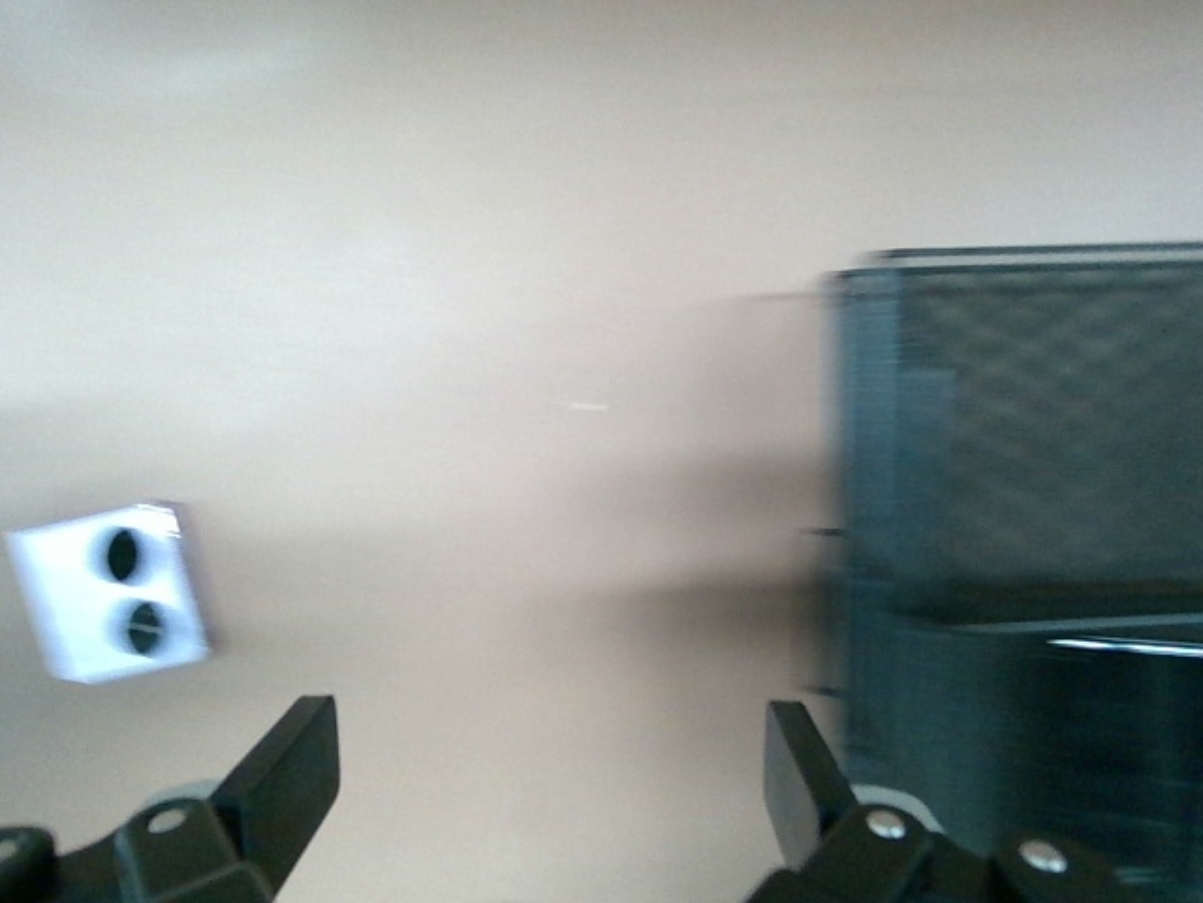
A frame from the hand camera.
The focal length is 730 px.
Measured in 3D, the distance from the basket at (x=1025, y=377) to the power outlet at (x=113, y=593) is 51 cm.
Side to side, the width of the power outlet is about 9 cm.
